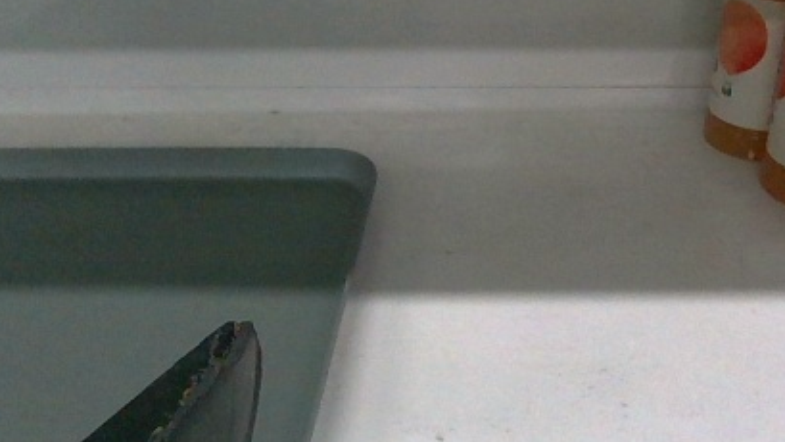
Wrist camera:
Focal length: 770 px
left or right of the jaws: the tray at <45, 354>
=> Left.
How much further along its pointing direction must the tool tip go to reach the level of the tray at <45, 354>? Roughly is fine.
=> 0.16 meters forward.
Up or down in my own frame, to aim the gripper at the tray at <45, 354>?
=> Down.
